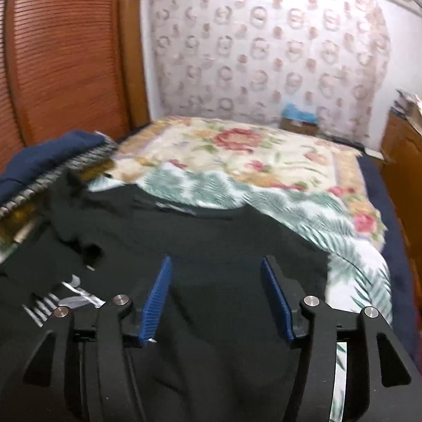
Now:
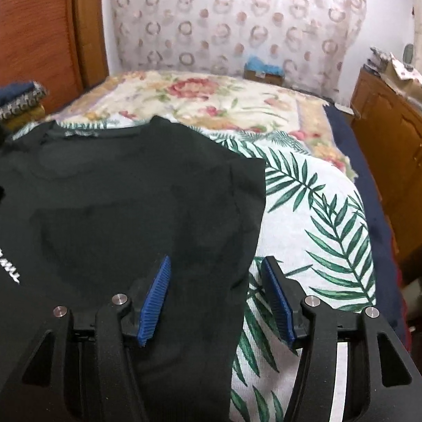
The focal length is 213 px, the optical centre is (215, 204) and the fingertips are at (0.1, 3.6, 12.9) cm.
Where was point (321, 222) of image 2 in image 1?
[360, 290]
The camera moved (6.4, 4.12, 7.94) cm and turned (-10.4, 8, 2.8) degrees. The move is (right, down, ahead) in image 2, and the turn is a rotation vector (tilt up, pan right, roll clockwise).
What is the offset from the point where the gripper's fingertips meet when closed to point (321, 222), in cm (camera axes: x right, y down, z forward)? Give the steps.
Same point in image 1: (360, 290)
Lens distortion: too large to triangulate
Depth by eye ≈ 15.0 cm
Right of the camera ≈ 8.3 cm
Down from the camera ≈ 1.3 cm
Offset = (right, down, depth) - fingertips = (8.3, 1.3, 15.0) - (0.1, 3.6, 12.9) = (8.2, -2.3, 2.1) cm
Between the fingers? no
